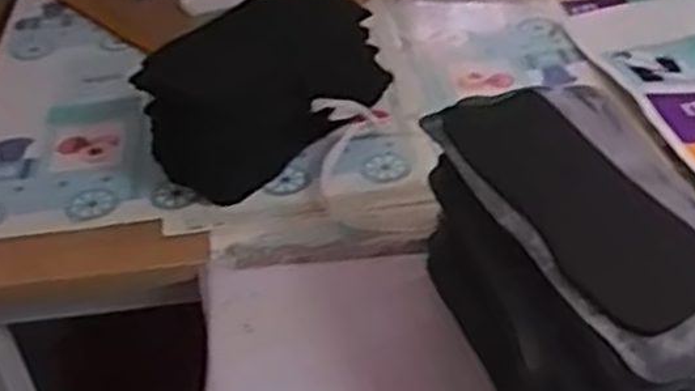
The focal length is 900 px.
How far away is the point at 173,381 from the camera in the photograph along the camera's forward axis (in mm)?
979

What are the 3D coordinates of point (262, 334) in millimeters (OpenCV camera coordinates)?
(-55, 90, 588)

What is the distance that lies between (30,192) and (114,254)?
133mm

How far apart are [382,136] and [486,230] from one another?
222mm

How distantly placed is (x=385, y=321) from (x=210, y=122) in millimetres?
221

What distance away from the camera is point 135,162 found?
2.485 feet

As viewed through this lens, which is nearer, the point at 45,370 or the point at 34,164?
the point at 34,164

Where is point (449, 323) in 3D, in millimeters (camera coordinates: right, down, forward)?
(68, 85, 594)

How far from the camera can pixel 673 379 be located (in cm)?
38.2

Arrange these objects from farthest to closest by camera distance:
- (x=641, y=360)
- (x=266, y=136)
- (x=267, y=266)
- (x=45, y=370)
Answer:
(x=45, y=370) > (x=266, y=136) > (x=267, y=266) > (x=641, y=360)

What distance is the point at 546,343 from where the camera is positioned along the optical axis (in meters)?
0.44

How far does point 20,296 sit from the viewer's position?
2.217 feet

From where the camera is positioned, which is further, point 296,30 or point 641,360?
point 296,30

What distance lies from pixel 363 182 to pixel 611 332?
0.34 meters

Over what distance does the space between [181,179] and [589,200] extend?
331mm

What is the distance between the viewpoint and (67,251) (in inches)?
26.67

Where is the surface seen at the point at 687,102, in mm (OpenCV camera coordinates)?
(283, -77, 738)

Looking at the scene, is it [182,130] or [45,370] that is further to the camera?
[45,370]

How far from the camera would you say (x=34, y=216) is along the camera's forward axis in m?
0.71

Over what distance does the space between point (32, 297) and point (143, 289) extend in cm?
8.2

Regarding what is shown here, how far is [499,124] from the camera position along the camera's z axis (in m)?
0.58

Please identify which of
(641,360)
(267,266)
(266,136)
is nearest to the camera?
(641,360)

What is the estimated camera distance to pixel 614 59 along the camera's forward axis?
79.9 cm
